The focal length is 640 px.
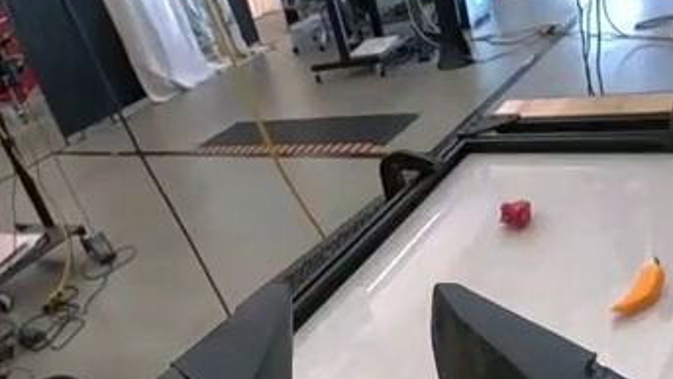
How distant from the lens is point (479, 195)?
0.71 meters

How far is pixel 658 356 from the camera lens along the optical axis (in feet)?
1.42

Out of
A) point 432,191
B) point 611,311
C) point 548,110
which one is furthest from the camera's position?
point 548,110

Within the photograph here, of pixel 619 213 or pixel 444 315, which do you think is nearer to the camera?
pixel 444 315

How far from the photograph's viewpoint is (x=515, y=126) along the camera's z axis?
86.2cm

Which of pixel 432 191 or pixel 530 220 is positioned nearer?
pixel 530 220

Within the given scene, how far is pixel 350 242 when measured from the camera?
0.67 m

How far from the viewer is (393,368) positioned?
0.49 metres

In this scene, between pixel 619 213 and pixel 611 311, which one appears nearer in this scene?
pixel 611 311

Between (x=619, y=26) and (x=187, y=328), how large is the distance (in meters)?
2.86

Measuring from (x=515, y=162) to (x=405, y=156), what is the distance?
0.13m

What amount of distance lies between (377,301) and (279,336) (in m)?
0.50

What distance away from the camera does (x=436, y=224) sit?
68.0cm

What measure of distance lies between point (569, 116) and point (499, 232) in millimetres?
272

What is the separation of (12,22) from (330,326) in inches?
169.72

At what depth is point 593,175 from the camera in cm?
68.3

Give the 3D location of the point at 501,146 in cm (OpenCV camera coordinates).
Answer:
(20.4, -5.3, 80.5)

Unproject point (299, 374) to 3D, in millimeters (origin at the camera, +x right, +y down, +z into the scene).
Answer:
(-31, 150, 513)

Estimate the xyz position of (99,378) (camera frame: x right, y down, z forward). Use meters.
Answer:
(-0.784, 0.622, 2.037)

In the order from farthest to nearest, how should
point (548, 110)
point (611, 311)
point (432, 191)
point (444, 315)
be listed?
1. point (548, 110)
2. point (432, 191)
3. point (611, 311)
4. point (444, 315)

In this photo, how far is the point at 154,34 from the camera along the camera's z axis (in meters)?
4.88

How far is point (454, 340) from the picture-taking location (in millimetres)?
95

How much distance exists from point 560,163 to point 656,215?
0.16m
